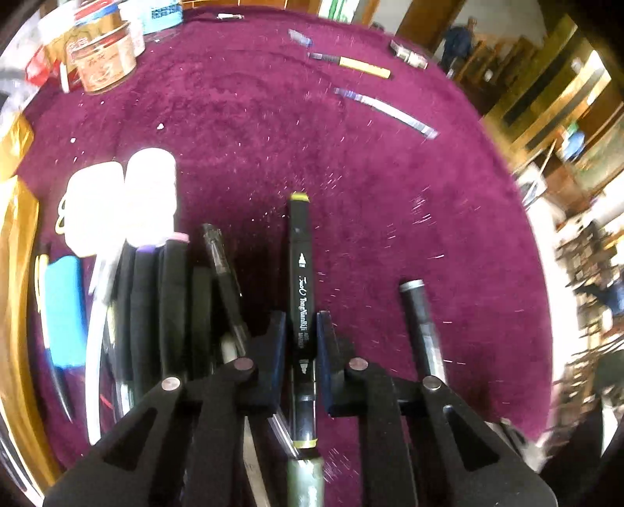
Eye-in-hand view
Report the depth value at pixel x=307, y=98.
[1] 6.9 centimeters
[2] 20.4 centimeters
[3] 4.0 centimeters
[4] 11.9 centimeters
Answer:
2
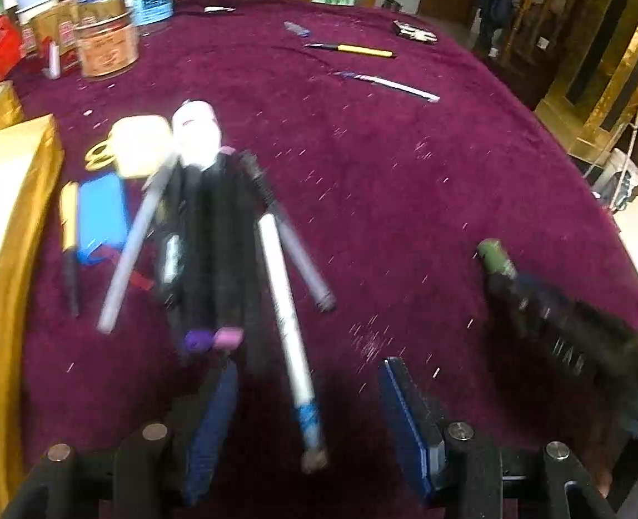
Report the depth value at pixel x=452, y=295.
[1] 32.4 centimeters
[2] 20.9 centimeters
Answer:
2
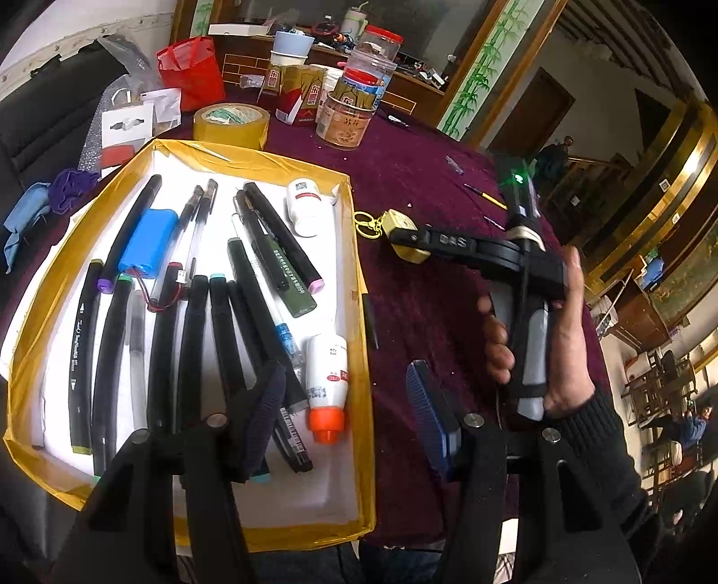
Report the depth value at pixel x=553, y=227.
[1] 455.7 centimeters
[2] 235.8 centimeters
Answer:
2
